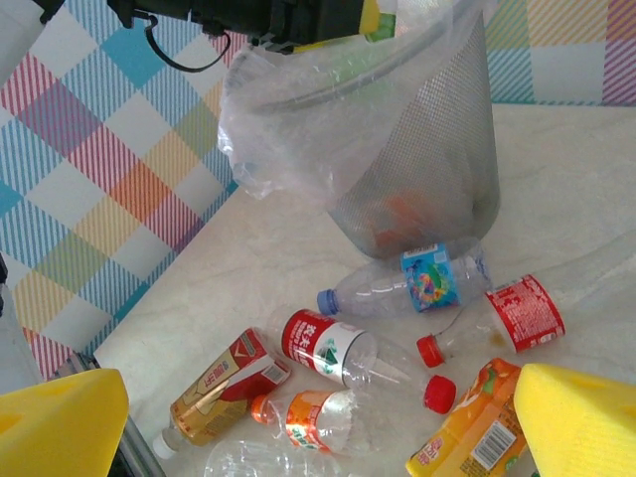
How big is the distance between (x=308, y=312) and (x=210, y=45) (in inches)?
23.33

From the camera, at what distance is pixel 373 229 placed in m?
0.443

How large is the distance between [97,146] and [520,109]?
69.2 cm

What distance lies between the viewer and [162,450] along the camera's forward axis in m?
0.454

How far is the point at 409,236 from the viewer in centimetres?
44.1

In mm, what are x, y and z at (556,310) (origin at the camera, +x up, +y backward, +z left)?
(-62, -339, -212)

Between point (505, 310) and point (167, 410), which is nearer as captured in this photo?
point (505, 310)

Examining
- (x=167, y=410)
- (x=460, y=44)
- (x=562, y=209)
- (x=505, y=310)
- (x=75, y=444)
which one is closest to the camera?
(x=75, y=444)

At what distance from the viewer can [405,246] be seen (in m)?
0.461

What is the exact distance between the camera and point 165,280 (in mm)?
737

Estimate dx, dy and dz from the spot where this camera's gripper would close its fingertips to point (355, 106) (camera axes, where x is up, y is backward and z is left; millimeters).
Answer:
(135, -201, -30)

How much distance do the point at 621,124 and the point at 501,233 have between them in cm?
21.0

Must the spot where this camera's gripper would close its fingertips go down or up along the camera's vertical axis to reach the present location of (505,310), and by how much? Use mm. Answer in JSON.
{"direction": "down", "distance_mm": 29}

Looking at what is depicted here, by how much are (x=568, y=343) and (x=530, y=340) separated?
0.050m

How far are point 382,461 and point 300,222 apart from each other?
38.3cm

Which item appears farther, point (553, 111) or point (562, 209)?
point (553, 111)

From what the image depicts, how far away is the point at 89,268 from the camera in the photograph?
0.716 meters

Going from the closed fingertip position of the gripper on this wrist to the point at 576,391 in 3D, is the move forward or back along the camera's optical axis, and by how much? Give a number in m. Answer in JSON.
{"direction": "back", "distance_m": 0.019}

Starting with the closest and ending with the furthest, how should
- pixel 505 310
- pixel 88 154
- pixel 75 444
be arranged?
1. pixel 75 444
2. pixel 505 310
3. pixel 88 154

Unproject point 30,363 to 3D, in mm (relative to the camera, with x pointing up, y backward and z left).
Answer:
(-117, -366, 268)

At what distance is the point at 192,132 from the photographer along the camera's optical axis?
2.575 feet

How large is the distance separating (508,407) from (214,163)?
2.329ft

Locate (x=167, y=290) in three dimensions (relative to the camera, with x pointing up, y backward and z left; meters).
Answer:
(-0.093, -0.716, 0.268)

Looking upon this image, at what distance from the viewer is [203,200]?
2.761 ft

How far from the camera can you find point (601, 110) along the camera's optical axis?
51.1cm

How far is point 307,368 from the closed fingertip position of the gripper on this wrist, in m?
0.400

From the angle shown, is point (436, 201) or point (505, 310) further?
point (436, 201)
